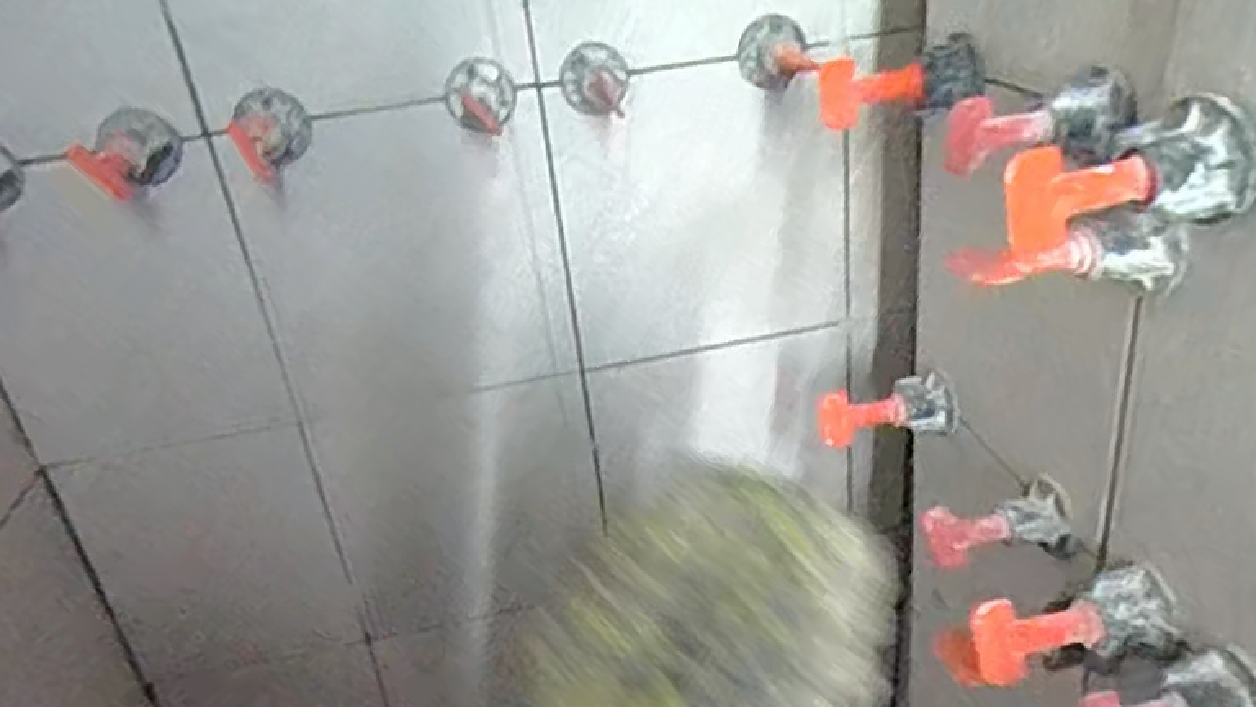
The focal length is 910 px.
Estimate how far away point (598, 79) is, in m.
0.392
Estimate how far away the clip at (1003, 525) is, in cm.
33.9
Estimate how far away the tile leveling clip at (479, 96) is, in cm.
40.6
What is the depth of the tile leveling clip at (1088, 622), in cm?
29.3
